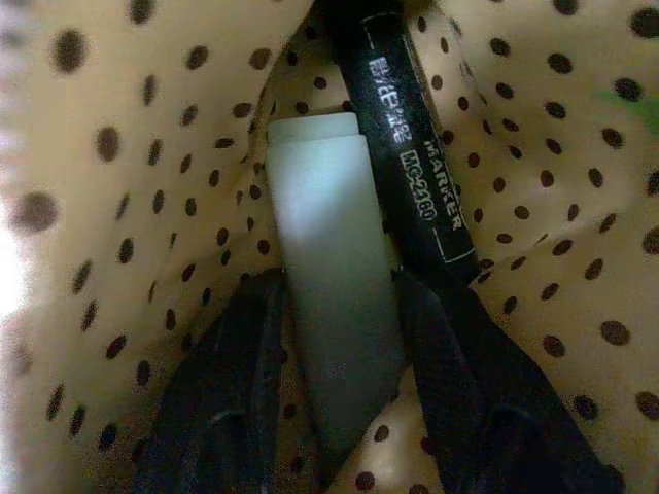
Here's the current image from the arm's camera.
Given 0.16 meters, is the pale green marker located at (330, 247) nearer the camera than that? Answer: Yes.
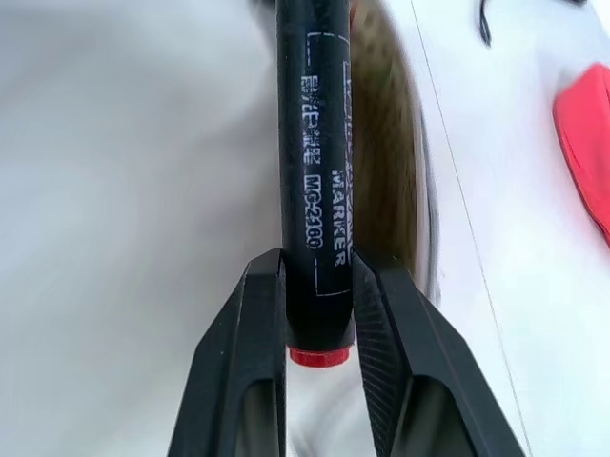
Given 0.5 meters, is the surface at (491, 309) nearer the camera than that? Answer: Yes.
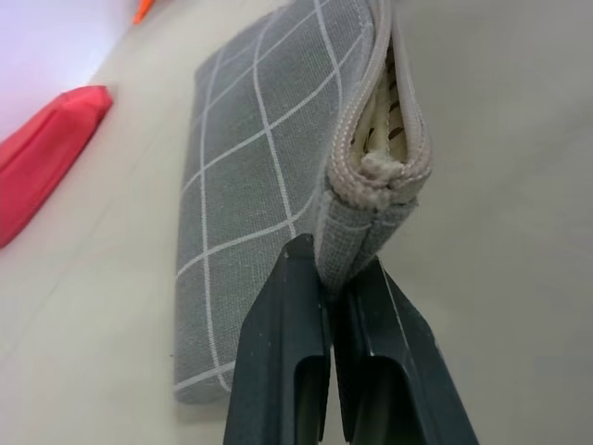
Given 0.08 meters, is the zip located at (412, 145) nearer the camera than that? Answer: Yes.
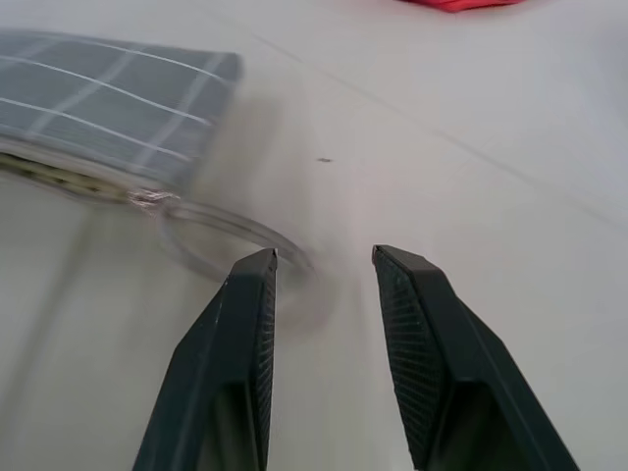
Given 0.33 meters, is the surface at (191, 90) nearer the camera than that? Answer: Yes.
